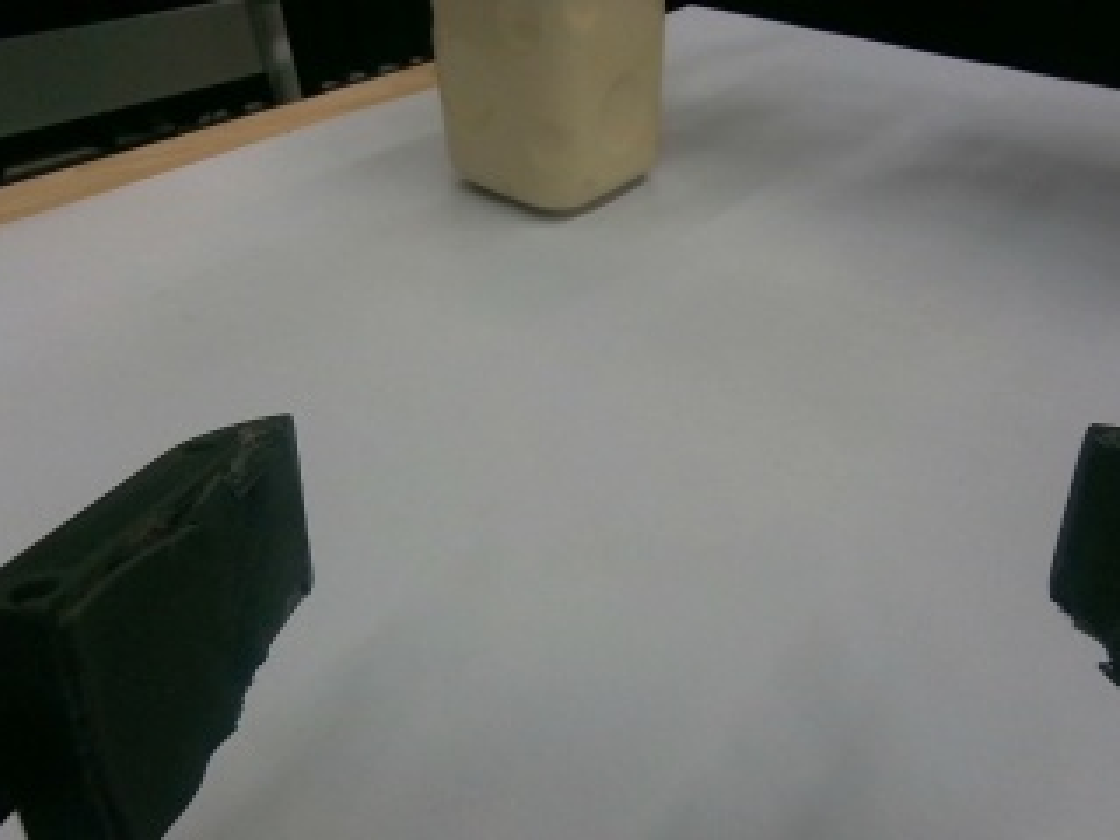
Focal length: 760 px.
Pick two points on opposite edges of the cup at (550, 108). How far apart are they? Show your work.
True size ≈ 9.8 cm
Opposite edges: (442, 108), (659, 108)
Size in pixels = 659 - 442 = 217 px
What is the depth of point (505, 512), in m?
0.208
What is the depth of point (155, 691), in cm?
6.3
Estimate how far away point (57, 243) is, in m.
0.317
